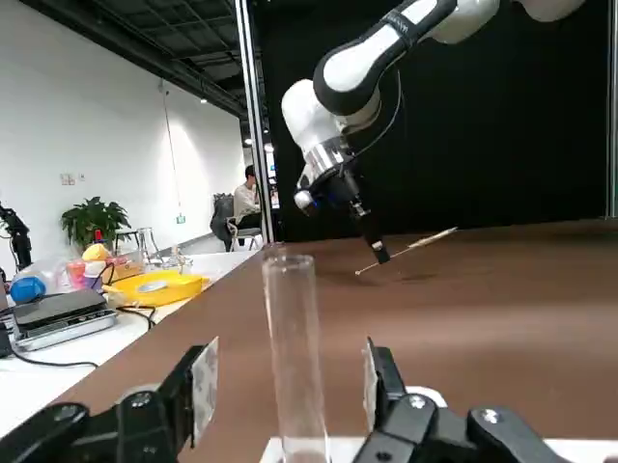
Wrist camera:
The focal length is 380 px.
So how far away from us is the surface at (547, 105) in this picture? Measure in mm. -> approx. 1193 millimetres
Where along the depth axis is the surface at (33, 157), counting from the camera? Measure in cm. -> approx. 382.1 centimetres
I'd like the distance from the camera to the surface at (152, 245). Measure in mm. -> approx. 1019 millimetres
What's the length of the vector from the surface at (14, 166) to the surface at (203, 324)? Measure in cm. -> approx. 415.6 centimetres
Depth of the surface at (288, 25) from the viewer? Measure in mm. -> approx. 1275 millimetres
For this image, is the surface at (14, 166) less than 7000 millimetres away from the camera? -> yep
